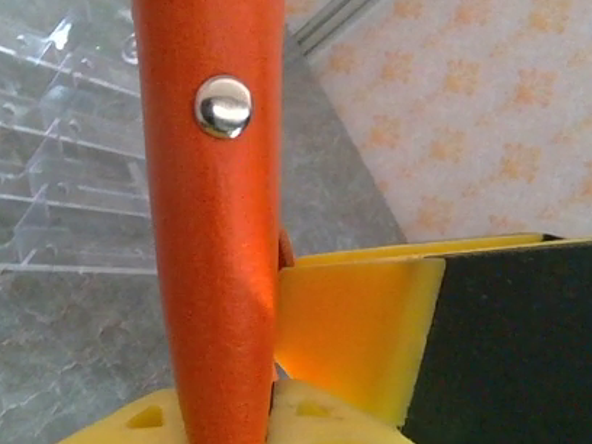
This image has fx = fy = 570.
Operator: What is the distance between the camera and pixel (343, 34)?
Robot: 0.886 metres
Operator: Of pixel (415, 279) and the card holder at (209, 219), which lies nearer to the camera?
Robot: The card holder at (209, 219)
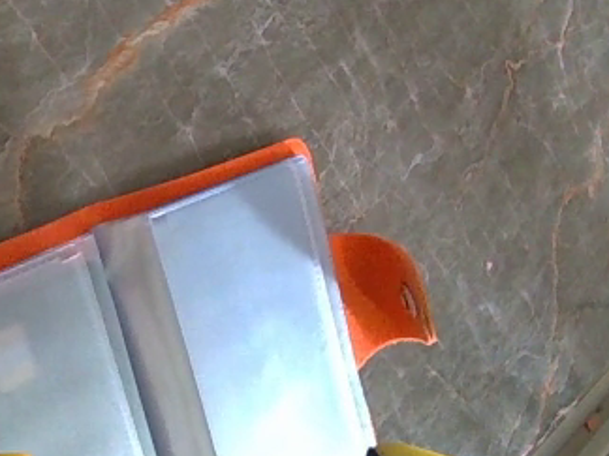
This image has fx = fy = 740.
Operator: What is the distance between the camera and pixel (593, 306)?
Robot: 0.350 metres
Operator: Of pixel (589, 256) and the card holder at (217, 323), which lies nearer to the camera?
Robot: The card holder at (217, 323)
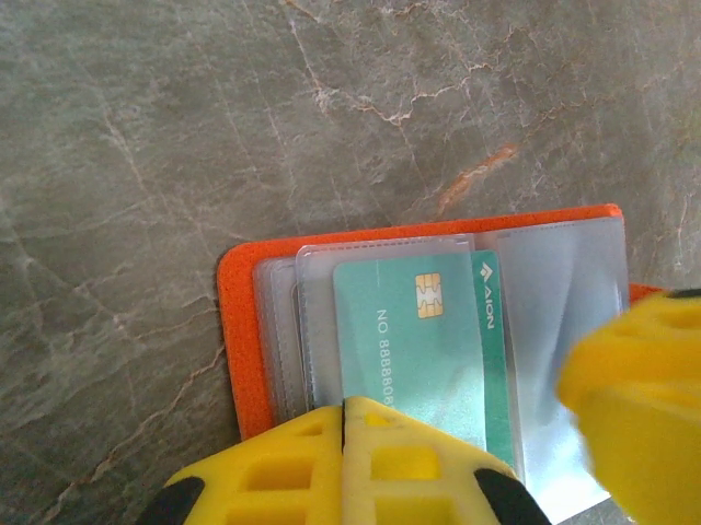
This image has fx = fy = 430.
Operator: What is the distance between the camera and the teal card at (422, 350)?
Robot: 0.108 metres
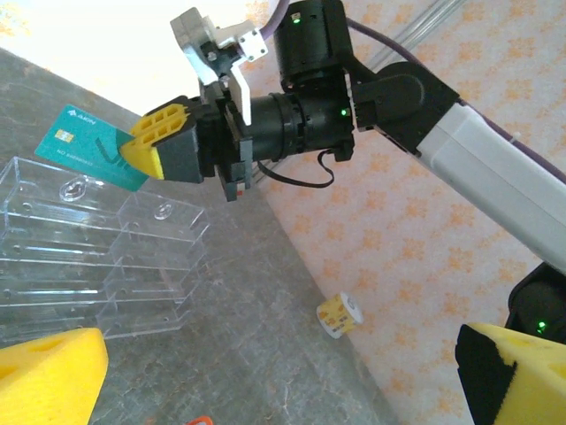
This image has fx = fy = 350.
Operator: What is the distance between the camera and the card at (87, 147)?
Robot: 0.271 metres
